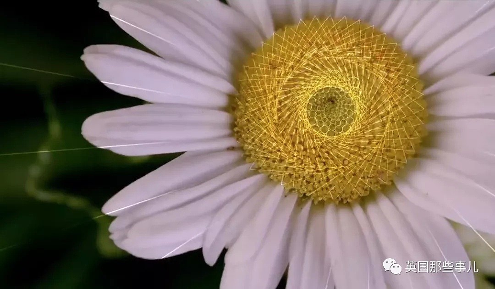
gripper aperture needed for the flower disc at pixel (329, 109) (cm)? 1.8
What depth would a depth sensor at the camera report for the flower disc at pixel (329, 109) (cm)? 6.5
For my lab report, what is the width of the white petal at pixel (159, 129) (cm)? 0.4
Compute the real length of the elongated white petal at pixel (164, 65). (Unit: cm) 1.4
How long is the white petal at pixel (159, 129), measured along its longest visible side (cm)? 1.4
